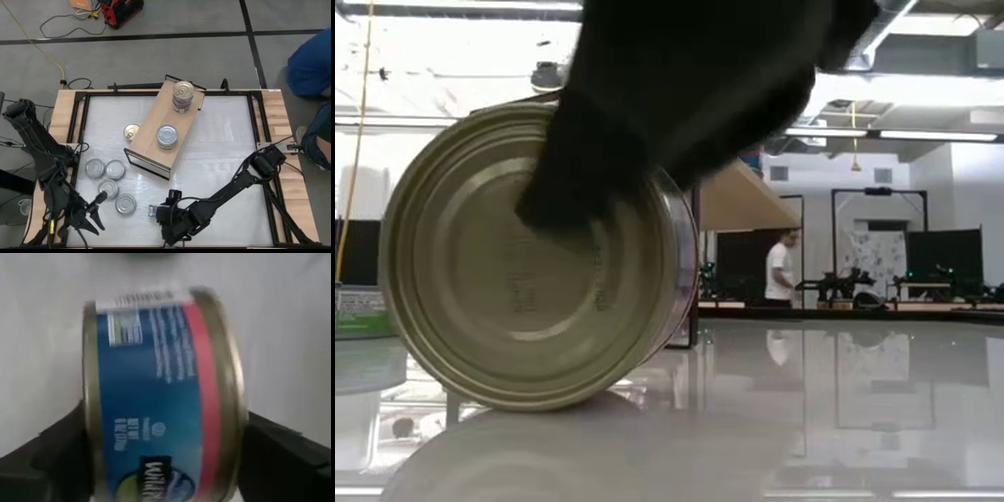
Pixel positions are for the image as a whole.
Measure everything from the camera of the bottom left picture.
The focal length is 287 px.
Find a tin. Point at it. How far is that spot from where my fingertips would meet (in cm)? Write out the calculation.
Where the fingertips would meet: pixel (162, 411), depth ≈ 10.9 cm
Tin: pixel (159, 393), depth ≈ 7.8 cm
Forward = object depth − fingertip depth = 7.8 − 10.9 = -3.1 cm
Right of the fingertips ≈ -0.4 cm
Down from the fingertips ≈ -1.0 cm
Total distance = √(forward² + right² + down²) = √((-3.1)² + (-0.4)² + (-1.0)²) = 3.3 cm
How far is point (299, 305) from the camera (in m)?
0.208
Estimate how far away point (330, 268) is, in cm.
22.4
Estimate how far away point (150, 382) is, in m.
0.078
